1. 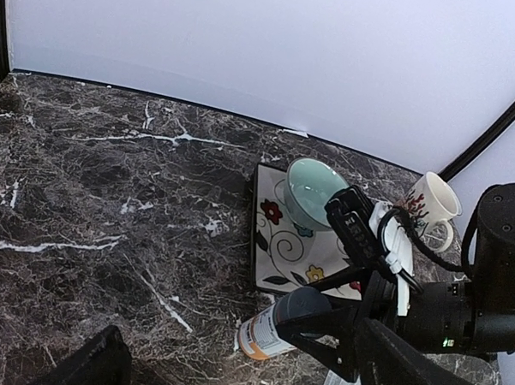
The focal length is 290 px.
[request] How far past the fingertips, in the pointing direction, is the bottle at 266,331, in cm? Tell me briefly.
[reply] 11 centimetres from the fingertips.
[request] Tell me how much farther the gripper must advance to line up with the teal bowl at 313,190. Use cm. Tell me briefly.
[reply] Around 34 centimetres to go.
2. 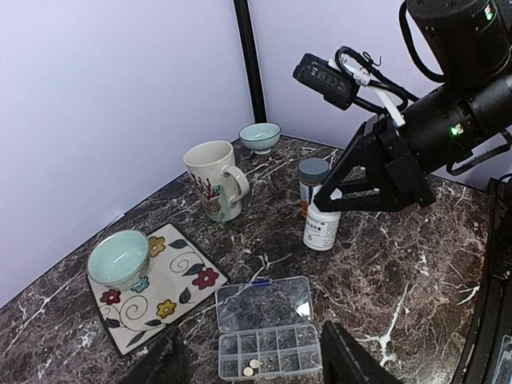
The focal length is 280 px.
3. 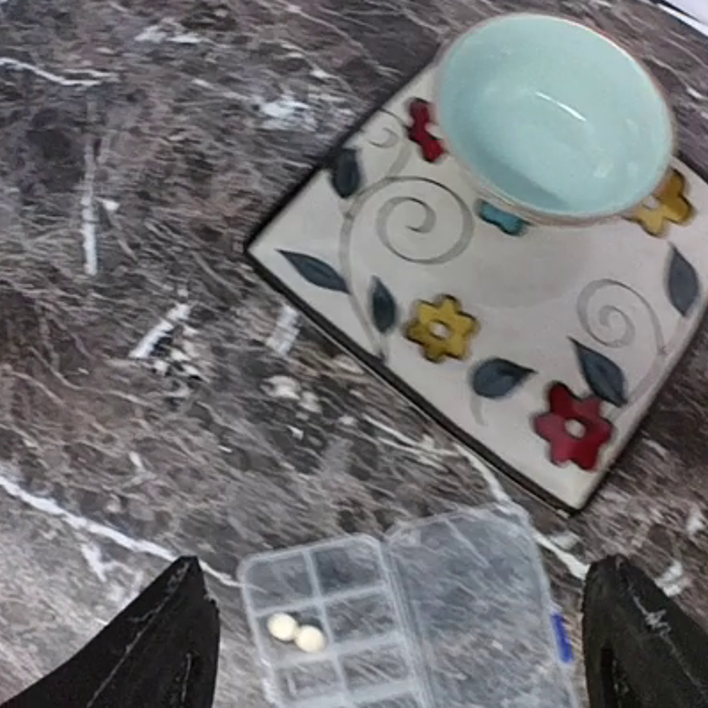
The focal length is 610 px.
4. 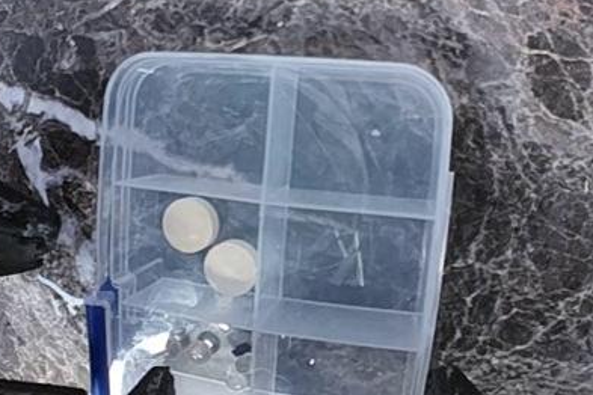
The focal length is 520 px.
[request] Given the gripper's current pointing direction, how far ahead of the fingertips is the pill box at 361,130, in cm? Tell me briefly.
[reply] 3 centimetres more.
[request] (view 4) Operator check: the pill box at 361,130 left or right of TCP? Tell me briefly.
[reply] Easy: right.
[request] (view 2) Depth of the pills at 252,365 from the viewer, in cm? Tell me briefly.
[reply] Looks like 30 centimetres.
